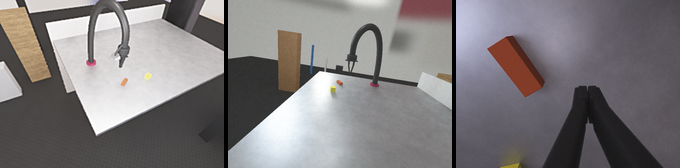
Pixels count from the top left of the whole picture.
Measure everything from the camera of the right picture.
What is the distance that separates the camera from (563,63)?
0.708 ft

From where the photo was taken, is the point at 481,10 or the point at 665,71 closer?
the point at 481,10

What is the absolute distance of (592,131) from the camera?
0.256 m

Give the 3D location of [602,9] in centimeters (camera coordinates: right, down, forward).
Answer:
(4.4, -9.4, 19.2)

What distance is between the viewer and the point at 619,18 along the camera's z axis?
195mm

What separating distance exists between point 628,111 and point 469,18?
0.850ft

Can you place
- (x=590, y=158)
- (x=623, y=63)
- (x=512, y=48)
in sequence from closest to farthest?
(x=512, y=48), (x=623, y=63), (x=590, y=158)

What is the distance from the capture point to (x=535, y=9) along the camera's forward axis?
192mm

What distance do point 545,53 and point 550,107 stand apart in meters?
0.083

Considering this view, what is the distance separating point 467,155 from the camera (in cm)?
27.1

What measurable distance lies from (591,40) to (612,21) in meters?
0.036

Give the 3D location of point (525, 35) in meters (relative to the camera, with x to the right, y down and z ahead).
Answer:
(-0.056, -0.063, 0.203)

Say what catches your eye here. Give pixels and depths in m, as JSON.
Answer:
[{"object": "block", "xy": [516, 65], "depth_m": 0.191}]

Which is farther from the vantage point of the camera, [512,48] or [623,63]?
[623,63]

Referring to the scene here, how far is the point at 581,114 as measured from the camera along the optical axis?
0.280 feet

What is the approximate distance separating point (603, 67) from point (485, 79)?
0.168m

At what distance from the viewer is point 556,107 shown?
240 millimetres

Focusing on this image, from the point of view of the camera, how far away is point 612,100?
236mm
